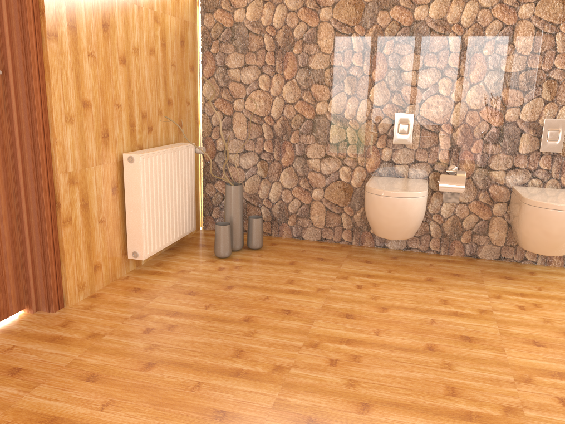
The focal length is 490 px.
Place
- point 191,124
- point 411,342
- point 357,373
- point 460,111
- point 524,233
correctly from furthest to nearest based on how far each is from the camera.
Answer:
point 191,124
point 460,111
point 524,233
point 411,342
point 357,373

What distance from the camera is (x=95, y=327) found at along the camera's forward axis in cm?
221

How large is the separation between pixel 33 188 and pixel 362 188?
2.04m

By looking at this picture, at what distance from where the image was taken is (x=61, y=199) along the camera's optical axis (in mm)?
2281

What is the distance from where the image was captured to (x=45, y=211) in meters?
2.23

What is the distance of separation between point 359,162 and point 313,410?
199 centimetres

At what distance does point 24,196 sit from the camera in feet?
7.26

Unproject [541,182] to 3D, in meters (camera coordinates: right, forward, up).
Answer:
(1.61, 3.07, 0.18)

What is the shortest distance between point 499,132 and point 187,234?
6.87 feet

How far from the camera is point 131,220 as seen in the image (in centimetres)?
276

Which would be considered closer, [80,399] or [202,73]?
[80,399]

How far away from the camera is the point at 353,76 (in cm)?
323

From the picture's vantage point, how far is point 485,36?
297 centimetres

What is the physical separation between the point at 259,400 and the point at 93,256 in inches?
50.8

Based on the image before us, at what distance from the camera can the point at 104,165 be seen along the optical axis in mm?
2569

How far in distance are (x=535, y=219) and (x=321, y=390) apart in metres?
1.65

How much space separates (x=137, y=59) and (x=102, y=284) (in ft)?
4.15

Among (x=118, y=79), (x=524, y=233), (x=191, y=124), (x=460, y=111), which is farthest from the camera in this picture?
(x=191, y=124)

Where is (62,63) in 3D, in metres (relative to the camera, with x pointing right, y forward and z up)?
(-0.99, 2.21, 0.67)

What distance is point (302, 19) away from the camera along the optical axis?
3240 mm

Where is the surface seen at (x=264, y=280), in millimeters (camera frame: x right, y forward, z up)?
(-102, 2817, -391)

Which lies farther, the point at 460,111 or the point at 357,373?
the point at 460,111
